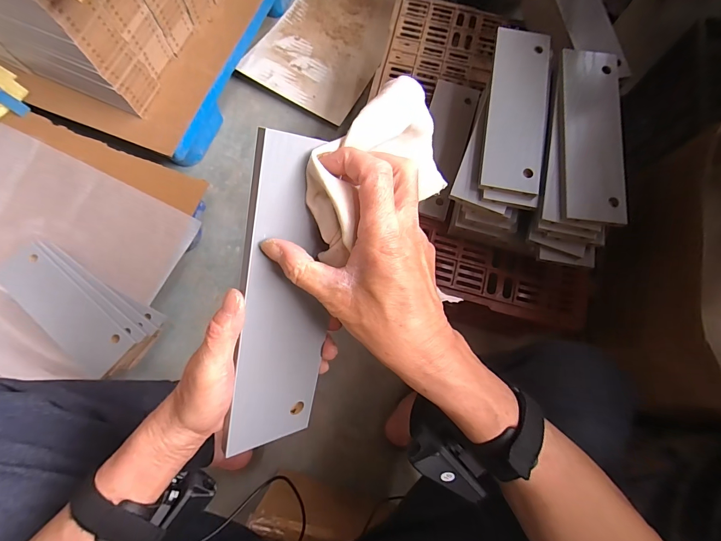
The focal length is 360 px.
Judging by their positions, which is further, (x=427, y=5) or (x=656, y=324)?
(x=427, y=5)

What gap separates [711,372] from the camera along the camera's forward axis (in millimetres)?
440

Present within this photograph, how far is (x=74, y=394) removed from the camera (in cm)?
39.3

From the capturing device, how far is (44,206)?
697 mm

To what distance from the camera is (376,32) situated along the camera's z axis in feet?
3.102

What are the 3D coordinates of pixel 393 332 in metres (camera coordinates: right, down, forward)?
(0.021, 0.040, 0.230)

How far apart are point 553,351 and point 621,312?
13.41 inches

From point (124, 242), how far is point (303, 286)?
0.622 meters

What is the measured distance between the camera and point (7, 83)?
752 millimetres

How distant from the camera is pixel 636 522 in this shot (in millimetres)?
251

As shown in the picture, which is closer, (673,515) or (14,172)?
(673,515)

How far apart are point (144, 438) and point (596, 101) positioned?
0.669 meters

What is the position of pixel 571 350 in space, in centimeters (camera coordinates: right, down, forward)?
(20.0, 7.6, 34.2)

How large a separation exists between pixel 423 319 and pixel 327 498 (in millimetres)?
639

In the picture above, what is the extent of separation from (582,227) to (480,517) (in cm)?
37.4

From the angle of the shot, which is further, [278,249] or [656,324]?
[656,324]

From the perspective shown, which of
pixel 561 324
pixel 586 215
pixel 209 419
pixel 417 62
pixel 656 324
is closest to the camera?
pixel 209 419

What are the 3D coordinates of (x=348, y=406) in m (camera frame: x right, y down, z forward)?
(-0.026, 0.287, 0.761)

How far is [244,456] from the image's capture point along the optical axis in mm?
647

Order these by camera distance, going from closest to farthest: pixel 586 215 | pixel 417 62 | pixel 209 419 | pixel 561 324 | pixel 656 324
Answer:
pixel 209 419 < pixel 586 215 < pixel 656 324 < pixel 561 324 < pixel 417 62

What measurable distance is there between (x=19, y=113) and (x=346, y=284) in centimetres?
92.2

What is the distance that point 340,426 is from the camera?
2.473ft

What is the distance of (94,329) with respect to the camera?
585mm
